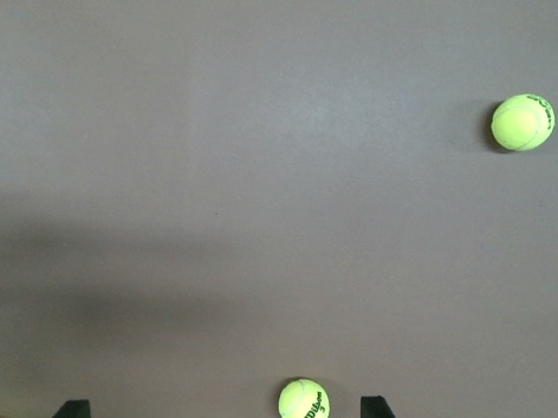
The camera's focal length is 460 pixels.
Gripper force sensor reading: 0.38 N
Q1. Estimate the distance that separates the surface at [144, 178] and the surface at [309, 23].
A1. In the real scene, the surface at [144, 178] and the surface at [309, 23] are separated by 287 millimetres, point to point.

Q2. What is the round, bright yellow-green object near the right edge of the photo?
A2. It is a tennis ball.

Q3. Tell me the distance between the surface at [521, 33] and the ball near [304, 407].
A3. The Euclidean distance from the surface at [521, 33] to the ball near [304, 407] measures 550 millimetres.

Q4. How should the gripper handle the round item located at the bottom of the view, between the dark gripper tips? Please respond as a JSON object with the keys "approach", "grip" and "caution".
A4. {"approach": "centre the jaws on either side of the item before closing", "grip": "moderate, even pressure from opposite sides", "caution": "avoid nudging it, as it may roll away"}

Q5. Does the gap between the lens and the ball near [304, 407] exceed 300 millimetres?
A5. Yes

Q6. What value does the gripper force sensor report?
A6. 0.38 N

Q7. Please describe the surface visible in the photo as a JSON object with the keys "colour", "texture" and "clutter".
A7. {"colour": "grey", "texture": "smooth and plain", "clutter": "mostly empty"}

